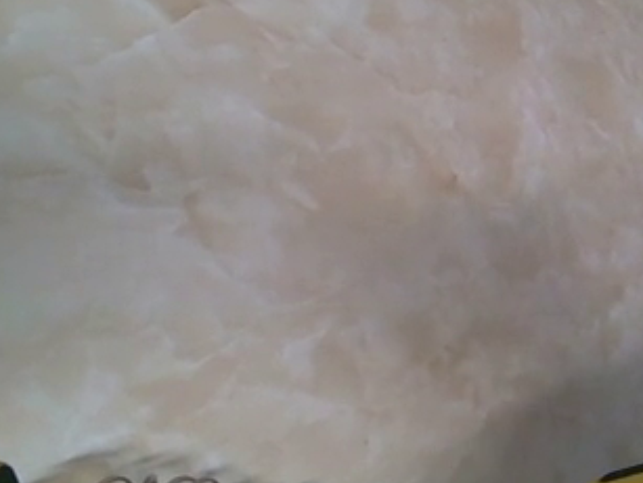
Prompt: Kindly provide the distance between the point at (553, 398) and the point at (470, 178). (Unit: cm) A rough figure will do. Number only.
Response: 11

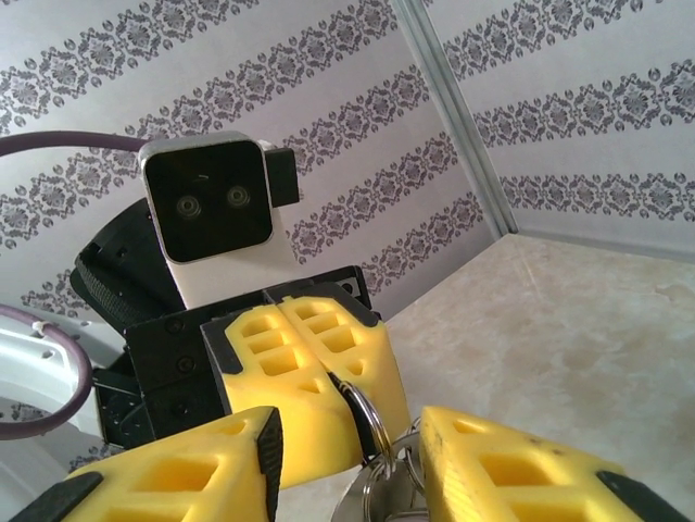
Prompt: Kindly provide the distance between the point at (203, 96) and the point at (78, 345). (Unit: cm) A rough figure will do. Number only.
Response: 52

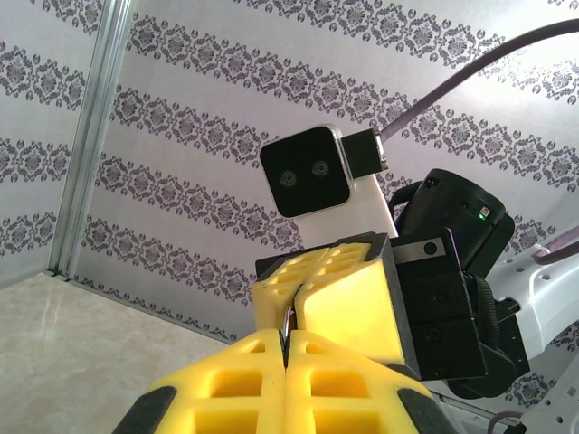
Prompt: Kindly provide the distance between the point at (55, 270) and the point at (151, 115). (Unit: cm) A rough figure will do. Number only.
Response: 37

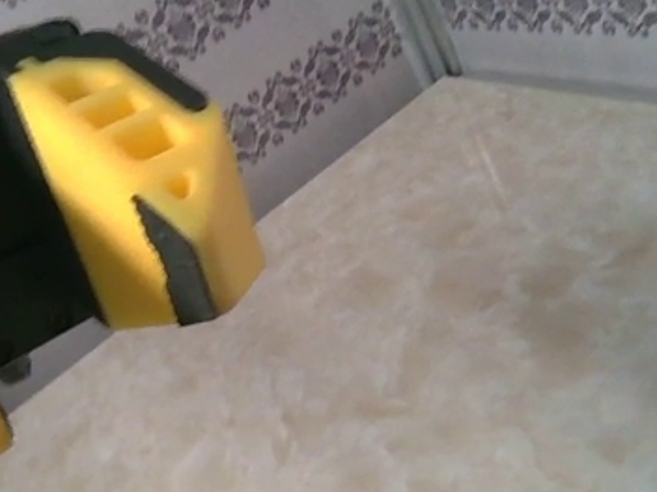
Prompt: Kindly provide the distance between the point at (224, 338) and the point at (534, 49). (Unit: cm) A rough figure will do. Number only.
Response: 43

